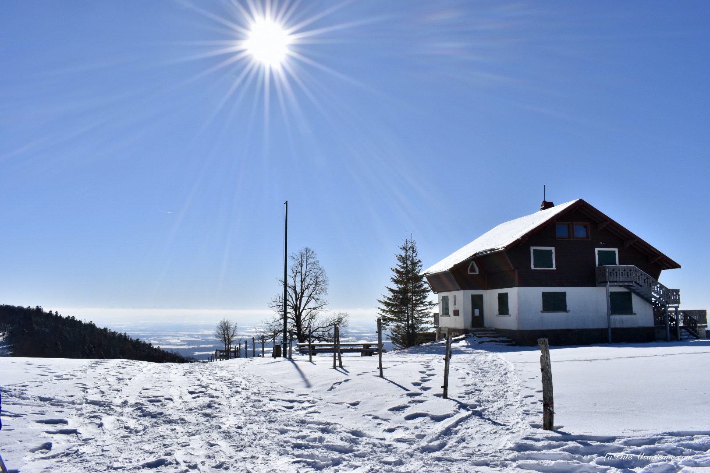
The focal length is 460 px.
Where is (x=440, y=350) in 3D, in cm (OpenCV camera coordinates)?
(474, 629, 2525)

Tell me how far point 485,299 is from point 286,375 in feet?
64.8

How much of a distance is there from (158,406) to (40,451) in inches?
148

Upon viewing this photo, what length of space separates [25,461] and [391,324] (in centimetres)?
4454

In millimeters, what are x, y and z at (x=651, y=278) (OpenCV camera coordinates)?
(18819, 2653, 28922)

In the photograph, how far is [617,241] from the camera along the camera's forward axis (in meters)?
29.9

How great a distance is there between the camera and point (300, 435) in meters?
8.55

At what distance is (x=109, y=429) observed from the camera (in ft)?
29.0

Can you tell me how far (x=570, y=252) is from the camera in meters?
29.1

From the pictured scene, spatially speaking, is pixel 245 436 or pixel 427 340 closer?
pixel 245 436

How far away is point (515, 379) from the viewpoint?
45.3 ft

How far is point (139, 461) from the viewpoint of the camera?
703 centimetres

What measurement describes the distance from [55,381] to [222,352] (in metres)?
39.7

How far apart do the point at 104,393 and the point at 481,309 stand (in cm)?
2511

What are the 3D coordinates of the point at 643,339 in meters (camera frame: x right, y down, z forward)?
(18.08, 6.47, 28.62)

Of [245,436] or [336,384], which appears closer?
[245,436]

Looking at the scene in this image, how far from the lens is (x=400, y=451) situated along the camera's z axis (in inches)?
301

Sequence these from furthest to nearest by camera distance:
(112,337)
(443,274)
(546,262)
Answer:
(112,337) → (443,274) → (546,262)

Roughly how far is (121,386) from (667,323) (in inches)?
1178

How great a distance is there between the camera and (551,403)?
8258 millimetres

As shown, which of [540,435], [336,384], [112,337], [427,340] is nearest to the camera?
[540,435]

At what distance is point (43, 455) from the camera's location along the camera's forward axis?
714cm

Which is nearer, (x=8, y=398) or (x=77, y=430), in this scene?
(x=77, y=430)
